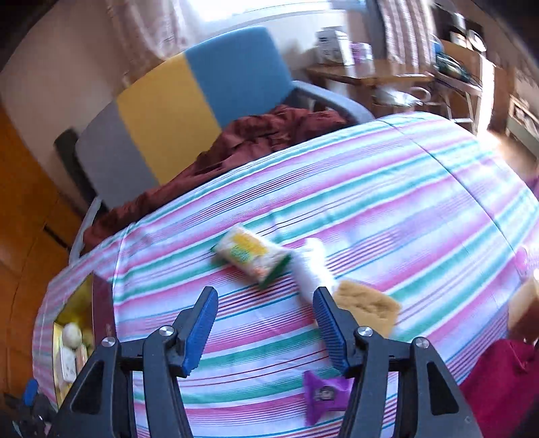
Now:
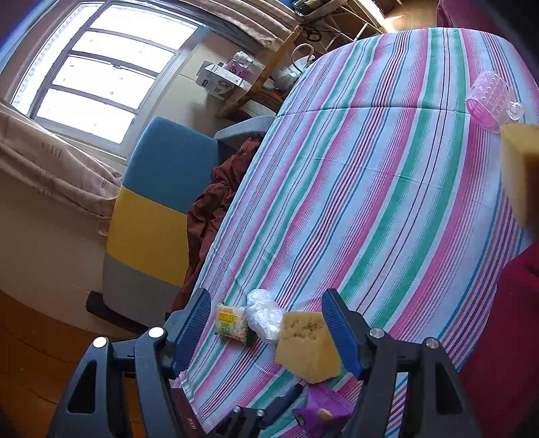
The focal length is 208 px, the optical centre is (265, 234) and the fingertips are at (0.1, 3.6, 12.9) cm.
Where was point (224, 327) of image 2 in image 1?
[239, 252]
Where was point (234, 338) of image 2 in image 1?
[244, 270]
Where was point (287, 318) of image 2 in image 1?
[348, 286]
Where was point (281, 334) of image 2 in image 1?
[335, 298]
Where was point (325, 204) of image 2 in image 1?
[406, 219]
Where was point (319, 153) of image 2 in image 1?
[415, 180]
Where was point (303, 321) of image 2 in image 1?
[371, 297]
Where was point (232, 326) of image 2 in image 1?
[254, 257]
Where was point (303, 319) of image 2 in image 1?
[372, 295]
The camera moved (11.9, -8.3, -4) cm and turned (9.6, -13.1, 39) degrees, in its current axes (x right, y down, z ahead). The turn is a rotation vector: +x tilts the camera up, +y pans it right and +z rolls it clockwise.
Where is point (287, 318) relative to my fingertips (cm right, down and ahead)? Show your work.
Same point in image 1: (348, 286)
Lens distortion: small
With the camera's turn undone = (348, 286) rotated by (-9.6, 13.1, -39) degrees = (441, 238)
Disparity in x = 441 - 287 = 154 px
Pixels from centre = 441 - 265 = 176 px
Depth = (focal length * move right - pixels from centre * move ahead) / disparity = (208 * 11.9 - 176 * (-4)) / 154 = (2475.2 - (-704)) / 154 = 3179.2 / 154 = 20.6 cm
Right of the camera: about 2.3 cm
Down from the camera: about 8.8 cm
From the fingertips = (right, down, depth) - fingertips = (2.3, 8.8, 20.6) - (0.1, 3.6, 12.9) = (2.2, 5.2, 7.7) cm
Between the fingers? no
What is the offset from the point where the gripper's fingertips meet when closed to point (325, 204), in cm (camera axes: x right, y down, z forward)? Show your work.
Same point in image 1: (406, 219)
Lens distortion: too large to triangulate
Depth: about 23.6 cm
Right of the camera: about 7.2 cm
Down from the camera: about -3.7 cm
From the fingertips = (right, down, depth) - fingertips = (7.2, -3.7, 23.6) - (0.1, 3.6, 12.9) = (7.1, -7.3, 10.7) cm
Between the fingers? no
